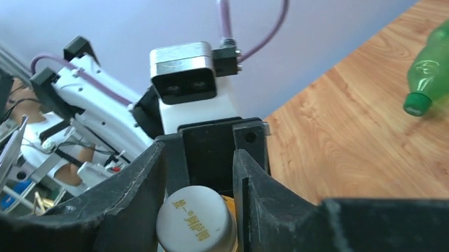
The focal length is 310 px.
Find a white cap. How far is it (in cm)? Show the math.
Position in the image: (195, 222)
Edges: (163, 249), (230, 215)
Span in the image = sqrt((230 - 163)^2 + (249 - 215)^2) = 75 px
Actual span ≈ 2.8 cm
Distance = focal length * actual span / span in the image = 310 * 2.8 / 75 = 11.6 cm
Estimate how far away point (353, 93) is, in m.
0.601
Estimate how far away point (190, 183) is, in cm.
21.1
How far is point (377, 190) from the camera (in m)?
0.410
